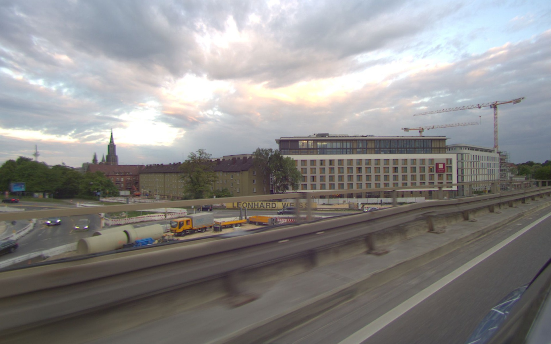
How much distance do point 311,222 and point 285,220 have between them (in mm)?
5235

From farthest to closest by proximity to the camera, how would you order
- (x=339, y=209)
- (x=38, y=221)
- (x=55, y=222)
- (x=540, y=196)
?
(x=339, y=209) > (x=38, y=221) > (x=55, y=222) > (x=540, y=196)

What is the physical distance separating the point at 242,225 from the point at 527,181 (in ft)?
147

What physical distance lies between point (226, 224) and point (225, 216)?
13842 mm

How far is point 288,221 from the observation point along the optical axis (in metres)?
52.5

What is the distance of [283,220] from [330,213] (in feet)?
59.3

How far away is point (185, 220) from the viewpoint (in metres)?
44.8

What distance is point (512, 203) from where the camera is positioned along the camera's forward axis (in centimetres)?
1108

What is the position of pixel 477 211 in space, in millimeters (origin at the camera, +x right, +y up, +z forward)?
(6078, -1214, 8407)

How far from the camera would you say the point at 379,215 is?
61.0 meters

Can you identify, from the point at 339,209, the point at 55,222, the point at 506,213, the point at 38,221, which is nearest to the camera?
the point at 506,213

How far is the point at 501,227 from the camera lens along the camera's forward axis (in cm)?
747

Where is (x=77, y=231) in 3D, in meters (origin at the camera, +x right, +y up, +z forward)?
(-31.89, -9.98, 46.81)

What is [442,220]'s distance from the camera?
22.1 ft

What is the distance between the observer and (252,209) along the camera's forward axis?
75053 millimetres

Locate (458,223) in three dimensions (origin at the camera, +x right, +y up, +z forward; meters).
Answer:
(4.69, -1.32, 7.16)

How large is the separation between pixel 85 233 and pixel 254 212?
35.4 m

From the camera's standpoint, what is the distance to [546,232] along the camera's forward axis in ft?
22.8

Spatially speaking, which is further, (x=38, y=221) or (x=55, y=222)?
(x=38, y=221)

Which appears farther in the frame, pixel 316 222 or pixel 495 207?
pixel 316 222

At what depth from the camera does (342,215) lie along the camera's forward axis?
6573cm

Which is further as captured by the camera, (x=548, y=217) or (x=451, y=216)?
(x=548, y=217)

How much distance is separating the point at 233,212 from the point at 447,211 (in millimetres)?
65510
